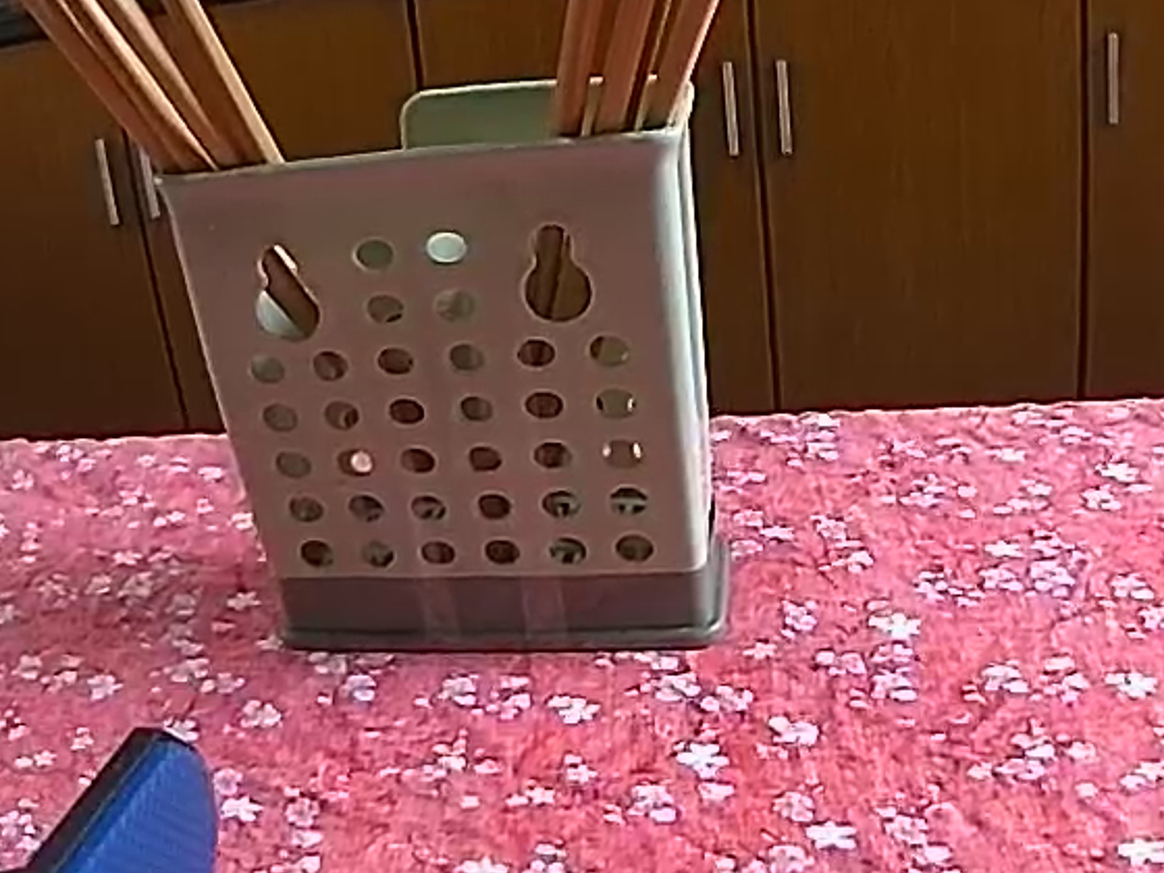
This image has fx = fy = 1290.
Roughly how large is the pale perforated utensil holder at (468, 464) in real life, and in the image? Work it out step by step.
Actual size ≈ 15.4 cm
Opposite edges: (418, 97), (468, 648)
Size in the image = √((468 - 418)² + (648 - 97)²) = 553 px
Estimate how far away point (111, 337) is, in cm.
149.0
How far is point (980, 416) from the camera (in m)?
0.460
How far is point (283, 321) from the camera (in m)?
0.310
